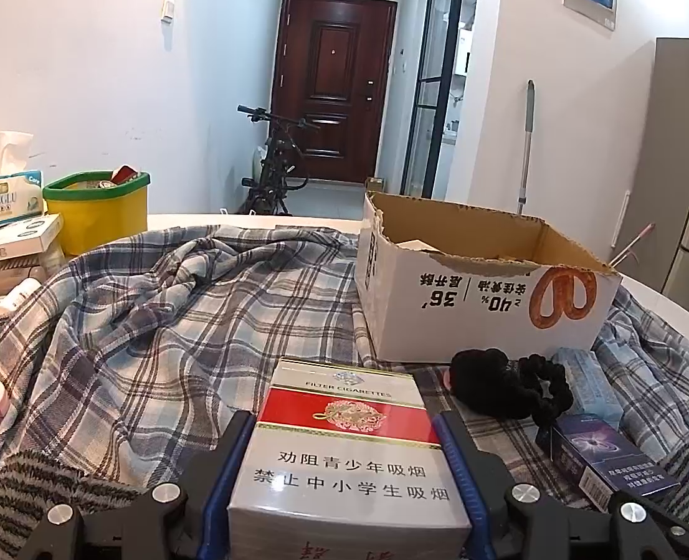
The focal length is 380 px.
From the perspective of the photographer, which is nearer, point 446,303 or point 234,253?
point 446,303

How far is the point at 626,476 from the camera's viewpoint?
0.471ft

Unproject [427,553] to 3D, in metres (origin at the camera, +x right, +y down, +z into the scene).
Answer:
(0.019, 0.062, 0.070)

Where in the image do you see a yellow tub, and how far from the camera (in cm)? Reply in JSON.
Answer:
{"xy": [104, 210], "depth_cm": 37.5}

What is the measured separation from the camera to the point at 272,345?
0.956 ft

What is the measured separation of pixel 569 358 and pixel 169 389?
0.999 ft

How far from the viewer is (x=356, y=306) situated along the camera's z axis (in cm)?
35.7

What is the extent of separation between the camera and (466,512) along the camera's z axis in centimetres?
7.4

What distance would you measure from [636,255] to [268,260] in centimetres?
194.5

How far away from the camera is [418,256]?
0.246 metres

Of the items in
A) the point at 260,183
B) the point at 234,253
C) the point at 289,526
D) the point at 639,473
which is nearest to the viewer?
the point at 289,526

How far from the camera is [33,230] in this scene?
1.031 ft

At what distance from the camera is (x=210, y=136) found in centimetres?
187.2

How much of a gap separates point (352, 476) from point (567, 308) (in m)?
0.265

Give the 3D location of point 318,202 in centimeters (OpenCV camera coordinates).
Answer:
(-23.5, -70.8, 345.7)

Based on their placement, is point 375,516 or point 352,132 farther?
point 352,132

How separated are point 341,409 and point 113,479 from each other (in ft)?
0.471

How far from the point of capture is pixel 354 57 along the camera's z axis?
3.637 metres
